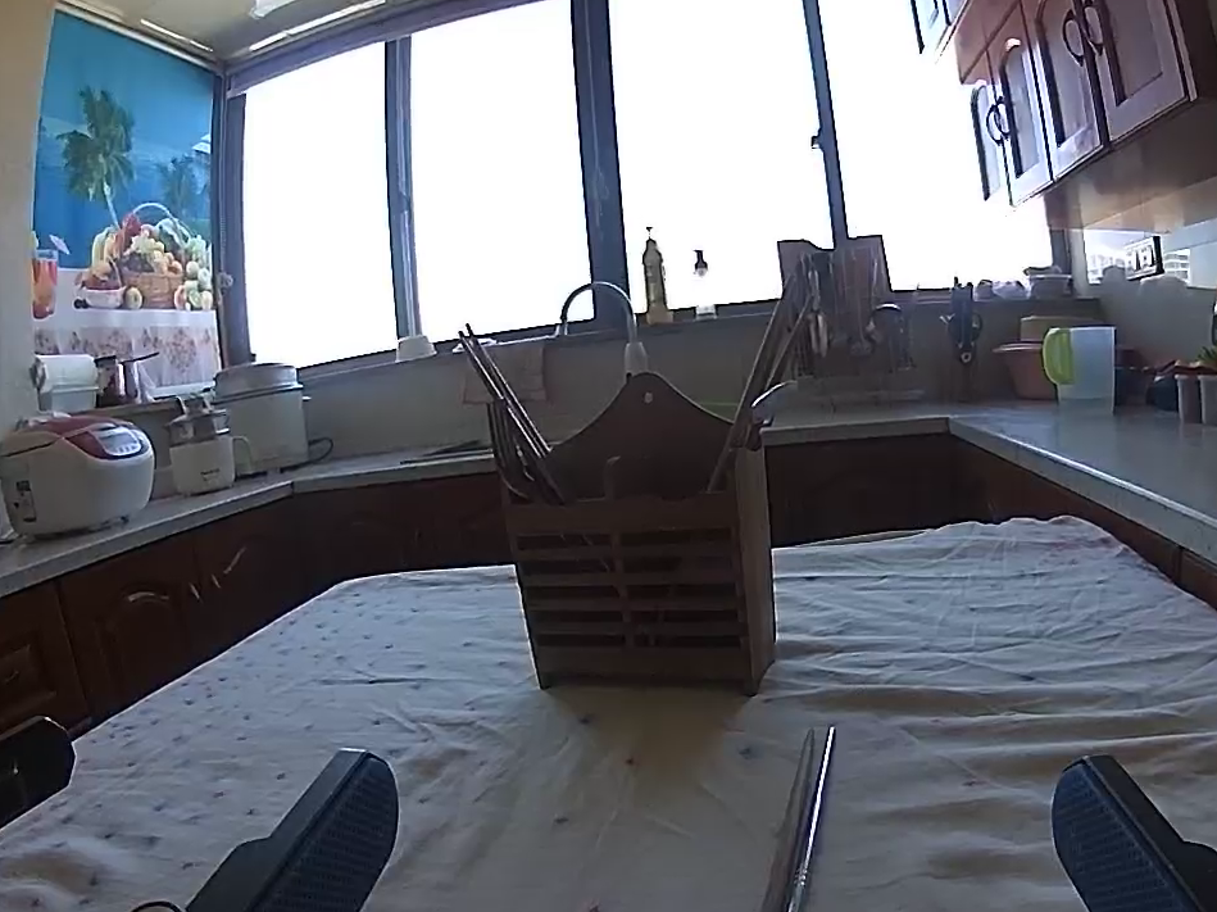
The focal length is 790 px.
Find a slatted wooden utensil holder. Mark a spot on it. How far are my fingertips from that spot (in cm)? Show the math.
Where the fingertips would meet: at (726, 745), depth ≈ 12.9 cm
Slatted wooden utensil holder: at (649, 576), depth ≈ 44.9 cm
Forward = object depth - fingertip depth = 44.9 - 12.9 = 32.0 cm
Right of the fingertips ≈ -4.1 cm
Down from the fingertips ≈ -0.9 cm
Straight-line distance = √(forward² + right² + down²) = √(32.0² + (-4.1)² + (-0.9)²) = 32.3 cm
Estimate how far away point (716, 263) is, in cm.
214.2
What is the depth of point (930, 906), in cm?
24.2
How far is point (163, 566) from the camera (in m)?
1.181
